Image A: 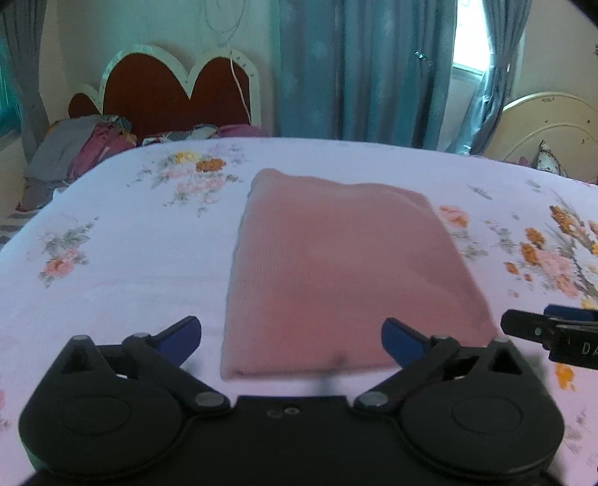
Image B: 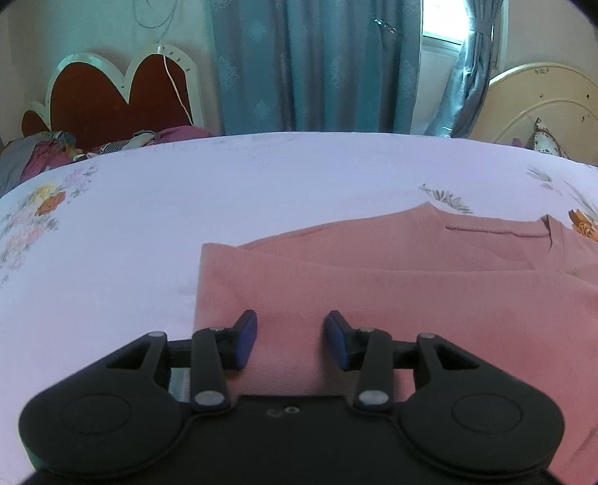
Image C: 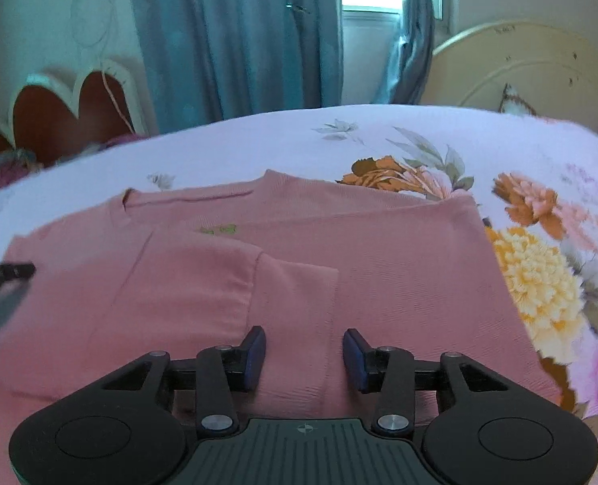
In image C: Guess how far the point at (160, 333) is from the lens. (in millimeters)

Roughly 168 millimeters.

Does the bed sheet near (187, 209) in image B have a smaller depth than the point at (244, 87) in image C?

Yes.

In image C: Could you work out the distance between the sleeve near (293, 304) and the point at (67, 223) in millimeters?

Roughly 309 millimeters.

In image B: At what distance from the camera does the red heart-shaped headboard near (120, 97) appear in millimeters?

Roughly 1049 millimeters.

